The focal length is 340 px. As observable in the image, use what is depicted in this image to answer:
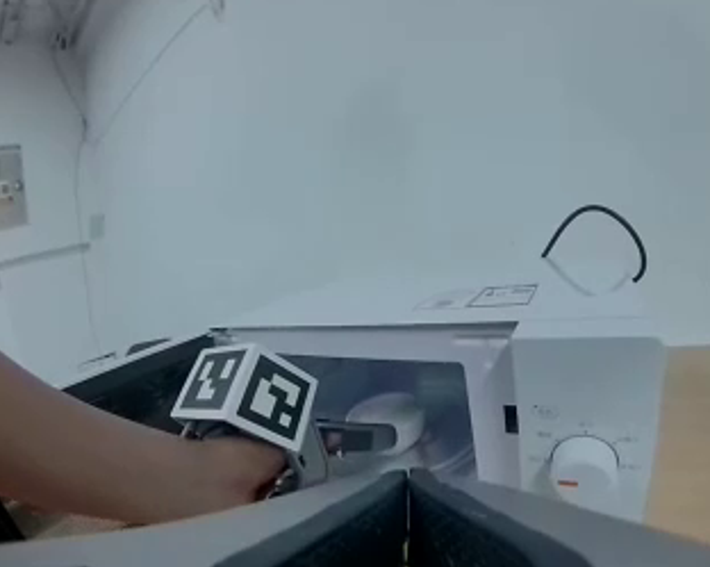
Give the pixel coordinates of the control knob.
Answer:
(588,458)

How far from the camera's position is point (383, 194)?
81.3 cm

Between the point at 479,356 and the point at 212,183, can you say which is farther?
the point at 212,183

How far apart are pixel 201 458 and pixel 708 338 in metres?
0.82

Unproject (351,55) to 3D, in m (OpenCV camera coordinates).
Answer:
(-0.024, -0.570, 0.782)

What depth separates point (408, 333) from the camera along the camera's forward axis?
0.24m

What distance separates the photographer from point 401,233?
2.646 feet

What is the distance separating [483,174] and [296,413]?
61.1 centimetres

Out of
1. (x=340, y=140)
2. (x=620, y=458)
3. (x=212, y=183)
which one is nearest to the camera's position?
(x=620, y=458)

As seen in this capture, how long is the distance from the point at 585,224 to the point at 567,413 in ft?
1.84

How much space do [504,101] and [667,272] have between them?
1.548 ft

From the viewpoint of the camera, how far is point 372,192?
0.83 metres

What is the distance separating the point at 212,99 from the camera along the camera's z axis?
1.12m

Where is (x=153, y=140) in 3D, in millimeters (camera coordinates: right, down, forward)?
(-909, -632, 1407)

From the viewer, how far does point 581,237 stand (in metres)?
0.57

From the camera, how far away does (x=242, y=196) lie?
43.76 inches

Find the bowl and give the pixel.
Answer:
[401, 415]

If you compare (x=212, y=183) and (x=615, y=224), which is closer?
(x=615, y=224)

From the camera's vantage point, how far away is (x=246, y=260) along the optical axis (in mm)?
1164
